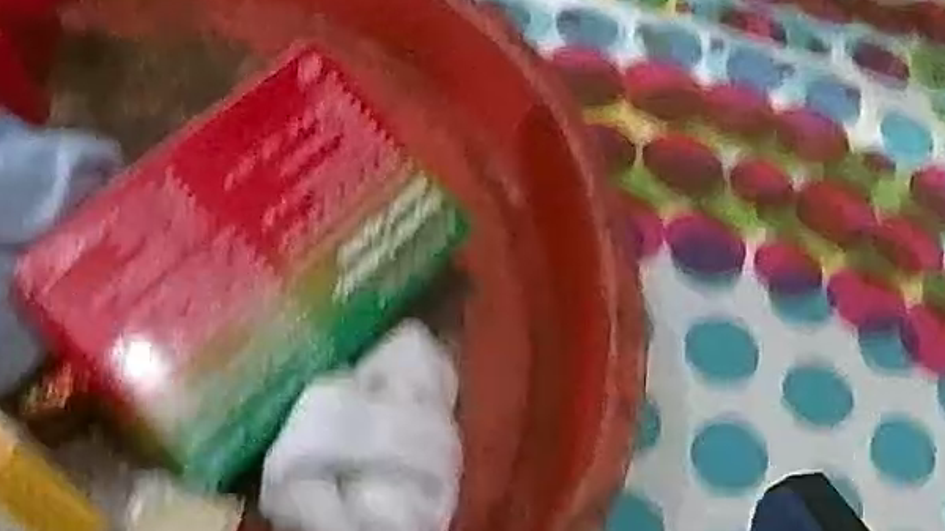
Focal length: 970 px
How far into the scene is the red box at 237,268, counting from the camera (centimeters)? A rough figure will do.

24

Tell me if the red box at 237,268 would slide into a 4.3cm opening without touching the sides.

nope

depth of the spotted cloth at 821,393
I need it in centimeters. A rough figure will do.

27

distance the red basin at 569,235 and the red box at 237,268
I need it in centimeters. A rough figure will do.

10

